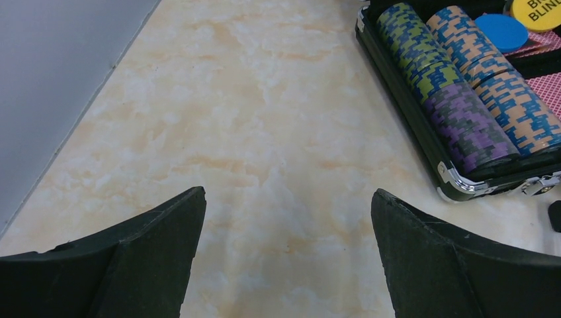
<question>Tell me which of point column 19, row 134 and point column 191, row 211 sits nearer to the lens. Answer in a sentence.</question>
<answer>The closer one is point column 191, row 211.</answer>
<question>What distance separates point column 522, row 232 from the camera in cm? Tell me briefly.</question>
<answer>About 20.7 centimeters from the camera.</answer>
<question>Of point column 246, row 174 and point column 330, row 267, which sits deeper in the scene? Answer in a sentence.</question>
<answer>My answer is point column 246, row 174.</answer>
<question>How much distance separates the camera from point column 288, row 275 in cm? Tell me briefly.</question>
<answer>20.0 centimeters.</answer>
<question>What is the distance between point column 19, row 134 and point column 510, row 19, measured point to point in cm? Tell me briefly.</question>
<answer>Looks like 48.6 centimeters.</answer>
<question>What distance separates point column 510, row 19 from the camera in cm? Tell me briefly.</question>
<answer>Estimated at 28.1 centimeters.</answer>
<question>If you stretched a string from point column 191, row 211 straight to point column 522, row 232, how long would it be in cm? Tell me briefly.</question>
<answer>Close to 23.3 centimeters.</answer>
